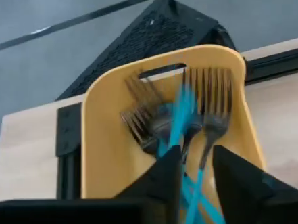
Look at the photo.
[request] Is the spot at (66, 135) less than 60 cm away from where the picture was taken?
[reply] yes
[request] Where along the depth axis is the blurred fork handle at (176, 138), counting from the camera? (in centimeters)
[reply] 21.6 cm
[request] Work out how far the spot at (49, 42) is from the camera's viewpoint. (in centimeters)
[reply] 159.1 cm
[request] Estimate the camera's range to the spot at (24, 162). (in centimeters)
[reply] 29.6 cm
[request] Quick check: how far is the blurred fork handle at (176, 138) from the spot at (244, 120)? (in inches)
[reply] 2.7 in
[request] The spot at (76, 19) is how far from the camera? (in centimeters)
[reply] 162.5 cm
